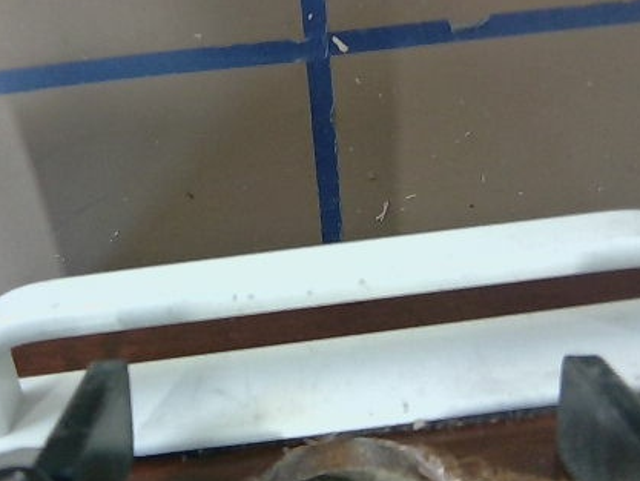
Estimate how far from the lens the spot at pixel 628,92 is. -> 308 mm
Any idea how far the spot at pixel 603,79 is from the spot at pixel 628,92? -> 13 mm
Please determine how far apart the spot at pixel 444,11 and the spot at pixel 300,318 are. -> 142 mm
Need depth of the spot at pixel 300,318 from the camera. -> 227 mm
Find the distance between the spot at pixel 462,79 and the camera. -> 300 mm
How far from the camera would you say the spot at pixel 241,460 is? -> 184 mm
Range to the spot at pixel 310,125? -> 306 mm
